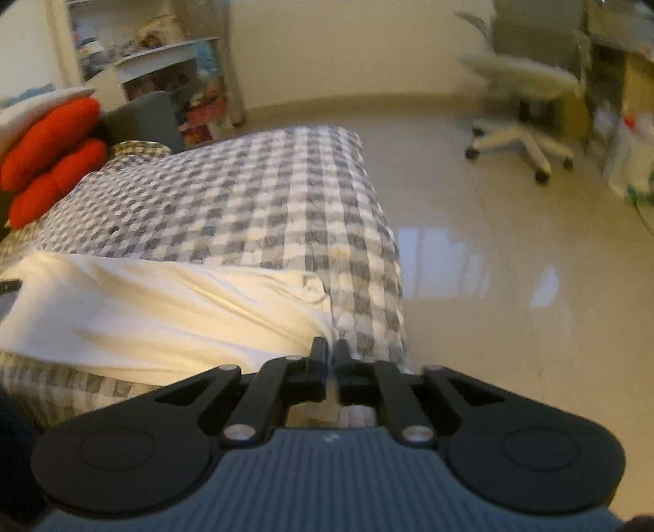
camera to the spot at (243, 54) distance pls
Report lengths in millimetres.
approx. 1723 mm
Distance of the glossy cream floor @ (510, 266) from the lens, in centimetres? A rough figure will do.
approx. 74 cm
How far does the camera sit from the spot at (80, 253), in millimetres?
approx. 301 mm
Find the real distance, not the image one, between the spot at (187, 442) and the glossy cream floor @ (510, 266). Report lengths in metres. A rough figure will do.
approx. 0.87 m
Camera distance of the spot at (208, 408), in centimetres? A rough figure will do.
approx. 6 cm
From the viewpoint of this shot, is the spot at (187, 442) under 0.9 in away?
no
